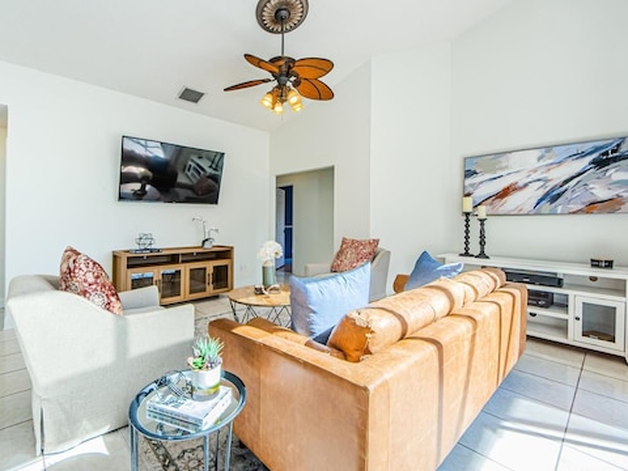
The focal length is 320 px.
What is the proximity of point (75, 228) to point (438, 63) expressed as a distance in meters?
4.93

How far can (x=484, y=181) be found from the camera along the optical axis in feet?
13.1

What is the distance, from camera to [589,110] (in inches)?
134

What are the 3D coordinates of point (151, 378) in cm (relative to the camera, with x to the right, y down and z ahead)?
(-96, 84, 175)

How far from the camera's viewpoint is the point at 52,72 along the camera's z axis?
10.6 feet

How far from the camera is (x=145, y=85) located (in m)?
3.79

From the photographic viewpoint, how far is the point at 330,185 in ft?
21.3

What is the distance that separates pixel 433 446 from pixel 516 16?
4.39m

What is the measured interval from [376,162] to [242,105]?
2.14 meters

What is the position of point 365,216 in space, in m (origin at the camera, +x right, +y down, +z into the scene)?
(0.66, -0.25, 4.44)

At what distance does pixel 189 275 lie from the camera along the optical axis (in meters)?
4.17

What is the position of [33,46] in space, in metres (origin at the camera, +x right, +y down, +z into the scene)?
(-2.77, -1.86, 2.83)

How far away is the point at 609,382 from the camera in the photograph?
2.57 meters

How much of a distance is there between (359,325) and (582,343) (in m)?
2.89

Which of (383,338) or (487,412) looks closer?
(383,338)

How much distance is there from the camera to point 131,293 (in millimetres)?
2503

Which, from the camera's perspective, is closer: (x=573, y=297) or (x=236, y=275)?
(x=573, y=297)

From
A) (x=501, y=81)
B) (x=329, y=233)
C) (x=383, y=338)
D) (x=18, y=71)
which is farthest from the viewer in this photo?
(x=329, y=233)

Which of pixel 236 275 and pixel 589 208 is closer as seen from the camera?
pixel 589 208

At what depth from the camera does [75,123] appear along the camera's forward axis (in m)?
3.44

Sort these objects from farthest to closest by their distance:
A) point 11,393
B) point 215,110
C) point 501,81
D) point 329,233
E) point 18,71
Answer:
1. point 329,233
2. point 215,110
3. point 501,81
4. point 18,71
5. point 11,393

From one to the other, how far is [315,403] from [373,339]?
0.98 feet

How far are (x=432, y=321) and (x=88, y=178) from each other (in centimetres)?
402
